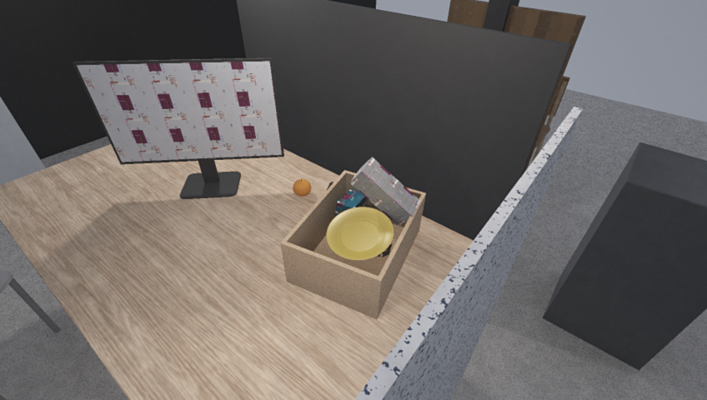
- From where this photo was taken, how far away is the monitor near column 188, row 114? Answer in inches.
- 49.6 inches
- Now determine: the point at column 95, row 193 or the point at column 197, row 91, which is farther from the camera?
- the point at column 95, row 193
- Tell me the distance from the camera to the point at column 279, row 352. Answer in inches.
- 36.0 inches
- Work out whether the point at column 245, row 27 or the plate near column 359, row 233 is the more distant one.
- the point at column 245, row 27
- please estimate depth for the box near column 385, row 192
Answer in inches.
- 41.9 inches
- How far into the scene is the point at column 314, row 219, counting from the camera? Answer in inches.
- 44.2 inches
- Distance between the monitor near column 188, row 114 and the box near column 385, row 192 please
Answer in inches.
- 30.1 inches
